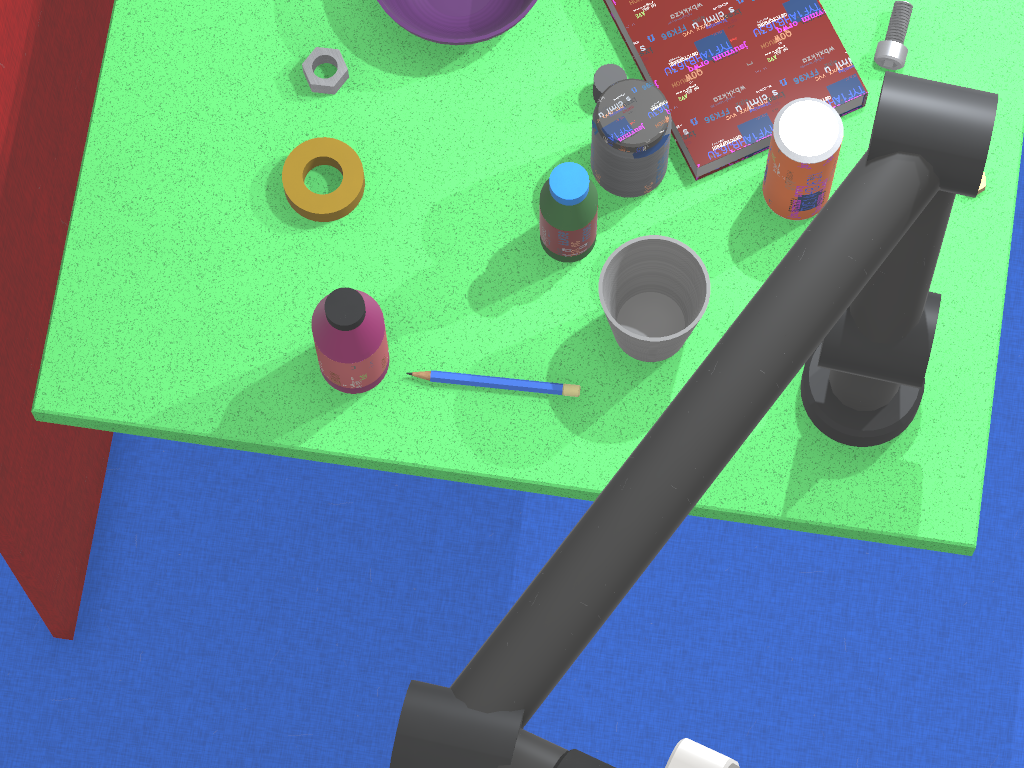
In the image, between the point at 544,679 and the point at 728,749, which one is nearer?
the point at 544,679

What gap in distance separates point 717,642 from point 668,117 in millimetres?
950

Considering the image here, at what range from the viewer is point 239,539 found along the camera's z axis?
3.403 m

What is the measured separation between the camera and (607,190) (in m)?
2.635

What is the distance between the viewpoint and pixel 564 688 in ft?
11.007

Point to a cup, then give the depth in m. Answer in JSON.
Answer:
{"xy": [653, 295], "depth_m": 2.613}

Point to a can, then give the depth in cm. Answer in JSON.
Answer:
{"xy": [802, 158], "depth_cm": 250.8}

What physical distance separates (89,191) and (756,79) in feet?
1.752

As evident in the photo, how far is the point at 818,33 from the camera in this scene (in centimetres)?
264.9

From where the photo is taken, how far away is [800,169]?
252.3cm

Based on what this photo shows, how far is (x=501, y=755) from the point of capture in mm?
2156

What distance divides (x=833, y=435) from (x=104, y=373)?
0.566m

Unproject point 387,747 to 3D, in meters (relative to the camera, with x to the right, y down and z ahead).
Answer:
(-0.124, 0.363, 3.339)

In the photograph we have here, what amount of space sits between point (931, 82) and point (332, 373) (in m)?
0.558

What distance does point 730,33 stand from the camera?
8.692 feet

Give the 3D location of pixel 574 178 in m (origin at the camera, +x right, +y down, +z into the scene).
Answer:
(0.047, -0.154, 2.514)

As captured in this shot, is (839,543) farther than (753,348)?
Yes

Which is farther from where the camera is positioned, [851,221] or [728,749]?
[728,749]

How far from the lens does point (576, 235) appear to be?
2567 mm
